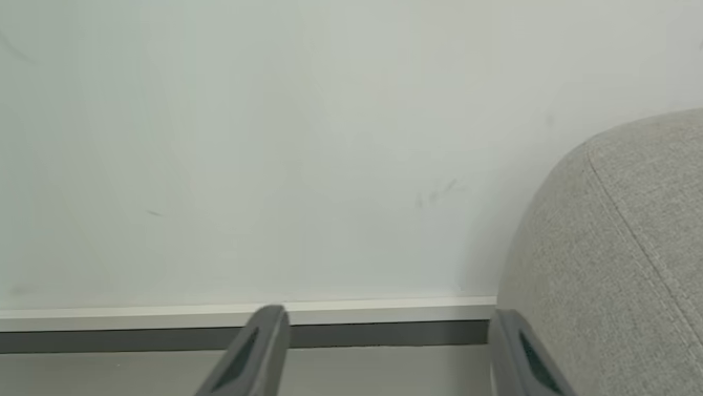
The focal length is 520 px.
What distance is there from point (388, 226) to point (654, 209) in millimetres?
319

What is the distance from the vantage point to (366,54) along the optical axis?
45.5 cm

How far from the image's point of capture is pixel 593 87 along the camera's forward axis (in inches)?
17.73

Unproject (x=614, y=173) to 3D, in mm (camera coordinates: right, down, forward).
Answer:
(146, -14, 279)

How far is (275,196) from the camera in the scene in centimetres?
53.0

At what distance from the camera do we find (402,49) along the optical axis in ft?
1.480

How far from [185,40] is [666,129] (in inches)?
14.67

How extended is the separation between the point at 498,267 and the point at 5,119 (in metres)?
0.503

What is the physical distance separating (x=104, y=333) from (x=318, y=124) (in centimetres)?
39.1

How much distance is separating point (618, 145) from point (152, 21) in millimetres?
372

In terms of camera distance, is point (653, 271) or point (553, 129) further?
point (553, 129)

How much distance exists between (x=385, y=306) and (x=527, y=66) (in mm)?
291

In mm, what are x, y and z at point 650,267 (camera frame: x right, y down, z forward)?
(131, 29, 212)

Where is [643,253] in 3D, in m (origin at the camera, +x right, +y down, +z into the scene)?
(0.132, 0.024, 0.220)

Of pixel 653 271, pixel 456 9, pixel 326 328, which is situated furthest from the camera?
pixel 326 328

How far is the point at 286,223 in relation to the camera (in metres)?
0.544

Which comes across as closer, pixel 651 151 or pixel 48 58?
pixel 651 151

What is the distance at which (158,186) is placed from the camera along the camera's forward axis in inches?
21.02

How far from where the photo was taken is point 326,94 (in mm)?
475

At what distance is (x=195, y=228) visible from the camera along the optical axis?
1.820ft

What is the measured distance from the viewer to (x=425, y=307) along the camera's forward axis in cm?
57.6

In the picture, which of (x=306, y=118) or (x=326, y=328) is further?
(x=326, y=328)

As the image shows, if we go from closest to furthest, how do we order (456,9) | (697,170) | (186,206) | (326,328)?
(697,170) < (456,9) < (186,206) < (326,328)
